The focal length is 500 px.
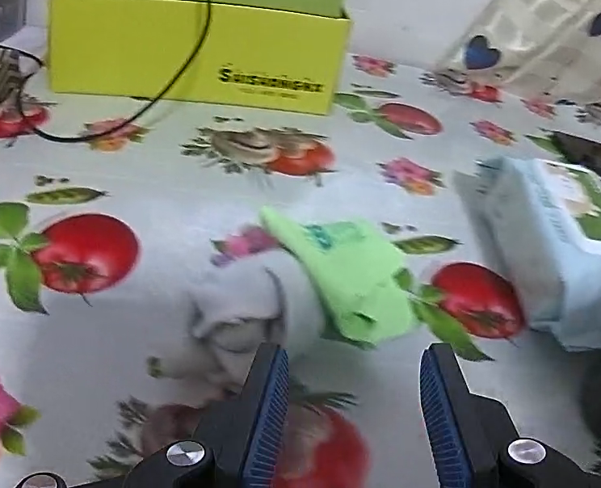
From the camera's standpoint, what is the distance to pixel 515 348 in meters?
0.275

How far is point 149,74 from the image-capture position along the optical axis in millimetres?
414

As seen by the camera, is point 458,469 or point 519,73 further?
point 519,73

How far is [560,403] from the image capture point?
247mm

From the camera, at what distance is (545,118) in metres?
0.607

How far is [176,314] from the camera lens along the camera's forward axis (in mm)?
255

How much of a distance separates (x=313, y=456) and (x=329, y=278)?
84mm

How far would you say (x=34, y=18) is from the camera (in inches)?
21.69

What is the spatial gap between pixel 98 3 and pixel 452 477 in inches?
16.66

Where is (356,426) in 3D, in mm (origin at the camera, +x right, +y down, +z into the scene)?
(25, 86, 223)

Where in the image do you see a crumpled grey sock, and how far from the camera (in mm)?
(237,317), 206 mm

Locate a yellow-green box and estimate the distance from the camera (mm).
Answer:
[208,56], 410 mm

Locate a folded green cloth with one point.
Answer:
[354, 271]

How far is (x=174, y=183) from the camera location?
0.339 meters

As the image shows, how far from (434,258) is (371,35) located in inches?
15.03

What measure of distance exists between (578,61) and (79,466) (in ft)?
2.244

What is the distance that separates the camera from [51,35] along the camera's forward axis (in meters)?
0.376

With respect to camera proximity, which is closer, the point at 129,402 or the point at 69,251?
the point at 129,402

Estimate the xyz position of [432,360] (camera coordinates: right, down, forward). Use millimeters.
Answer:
(30, 27, 109)

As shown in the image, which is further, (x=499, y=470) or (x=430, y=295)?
(x=430, y=295)
